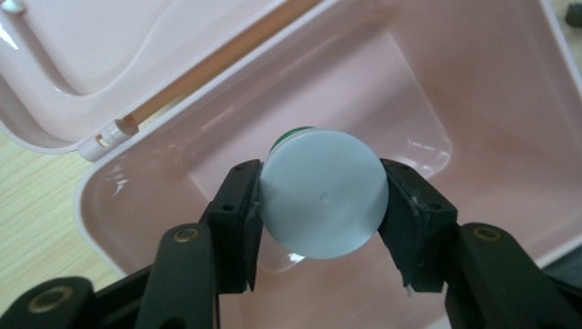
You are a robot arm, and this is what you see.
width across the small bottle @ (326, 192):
3.7 centimetres
